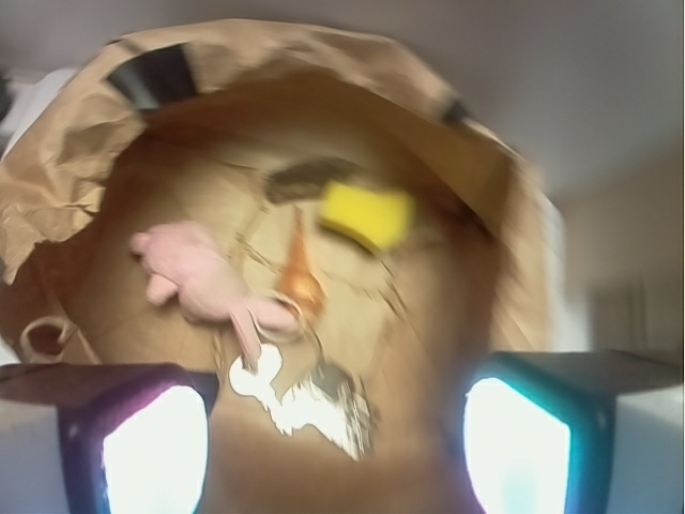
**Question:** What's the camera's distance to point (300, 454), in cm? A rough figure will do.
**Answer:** Looks like 21 cm.

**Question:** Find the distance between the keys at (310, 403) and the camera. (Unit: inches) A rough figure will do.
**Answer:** 9 in or so.

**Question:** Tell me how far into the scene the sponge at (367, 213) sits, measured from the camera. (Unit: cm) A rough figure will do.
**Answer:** Somewhere near 23 cm.

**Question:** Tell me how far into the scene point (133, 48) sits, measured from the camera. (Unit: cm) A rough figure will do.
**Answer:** 14 cm from the camera.

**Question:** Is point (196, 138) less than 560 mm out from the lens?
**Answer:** yes

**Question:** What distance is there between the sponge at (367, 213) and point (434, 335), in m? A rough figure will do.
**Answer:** Estimated: 0.10 m.

